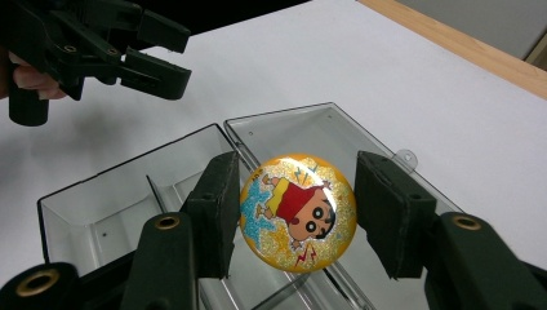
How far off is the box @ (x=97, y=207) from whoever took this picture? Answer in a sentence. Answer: Measured from the camera, the box @ (x=97, y=207) is 19.7 centimetres away.
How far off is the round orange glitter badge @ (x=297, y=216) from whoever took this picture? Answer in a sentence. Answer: Measured from the camera, the round orange glitter badge @ (x=297, y=216) is 8.7 centimetres away.
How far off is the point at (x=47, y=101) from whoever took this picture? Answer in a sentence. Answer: Measured from the camera, the point at (x=47, y=101) is 22.2 centimetres away.
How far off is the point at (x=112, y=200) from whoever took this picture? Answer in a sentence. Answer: Measured from the camera, the point at (x=112, y=200) is 20.3 centimetres away.
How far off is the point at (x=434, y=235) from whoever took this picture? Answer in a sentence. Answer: Measured from the camera, the point at (x=434, y=235) is 6.6 centimetres away.
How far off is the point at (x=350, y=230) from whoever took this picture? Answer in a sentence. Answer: Measured from the camera, the point at (x=350, y=230) is 8.8 centimetres away.
